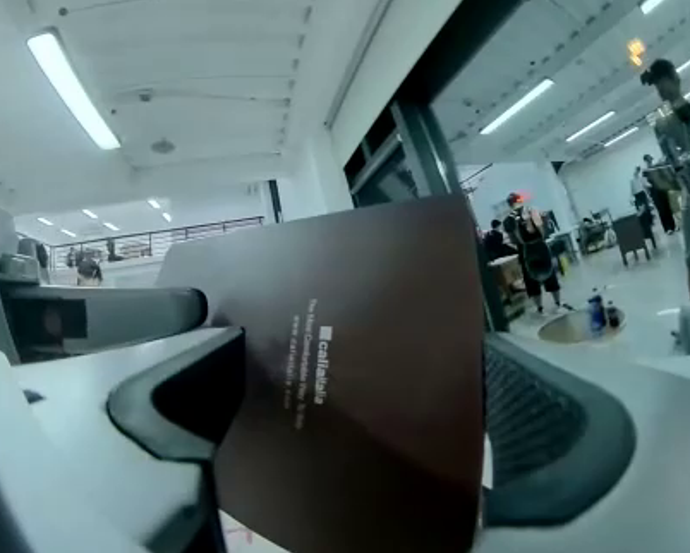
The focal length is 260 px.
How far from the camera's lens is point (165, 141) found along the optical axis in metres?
1.58

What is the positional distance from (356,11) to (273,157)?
2153 millimetres

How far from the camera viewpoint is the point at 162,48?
1043mm

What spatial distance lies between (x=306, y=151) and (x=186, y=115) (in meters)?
1.15

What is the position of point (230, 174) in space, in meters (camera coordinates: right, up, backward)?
(-1.367, 1.149, -2.724)

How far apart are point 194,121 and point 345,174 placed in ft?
4.91

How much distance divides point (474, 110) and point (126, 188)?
440.8 cm

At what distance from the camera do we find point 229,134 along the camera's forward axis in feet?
7.28

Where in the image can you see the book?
[363,447]

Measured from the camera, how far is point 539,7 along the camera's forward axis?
40.86 inches

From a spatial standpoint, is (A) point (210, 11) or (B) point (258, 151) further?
(B) point (258, 151)

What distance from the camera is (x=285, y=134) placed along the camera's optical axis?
7.901 ft

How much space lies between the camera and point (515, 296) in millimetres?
3624

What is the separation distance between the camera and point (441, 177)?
1.18 metres

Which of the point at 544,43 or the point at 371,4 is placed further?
the point at 544,43

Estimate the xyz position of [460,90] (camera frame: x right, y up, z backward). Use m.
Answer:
(1.302, 2.002, -2.187)

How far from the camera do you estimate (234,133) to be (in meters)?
2.22
